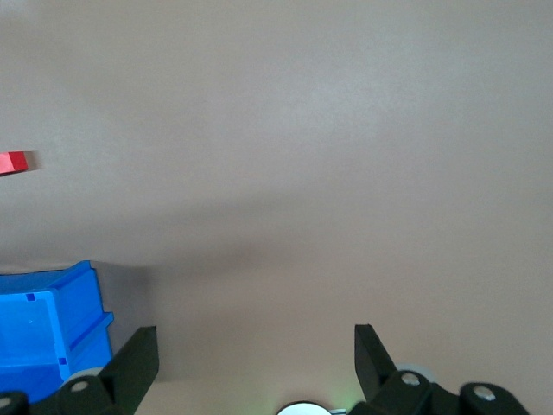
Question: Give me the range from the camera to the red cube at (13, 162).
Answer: About 24.2 inches.

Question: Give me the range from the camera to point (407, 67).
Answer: About 22.9 inches.

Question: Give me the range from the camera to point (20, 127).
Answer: About 24.9 inches.

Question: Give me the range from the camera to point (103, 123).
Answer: About 24.5 inches.

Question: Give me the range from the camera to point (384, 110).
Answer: About 23.5 inches.

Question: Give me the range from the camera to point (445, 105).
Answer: About 23.3 inches.

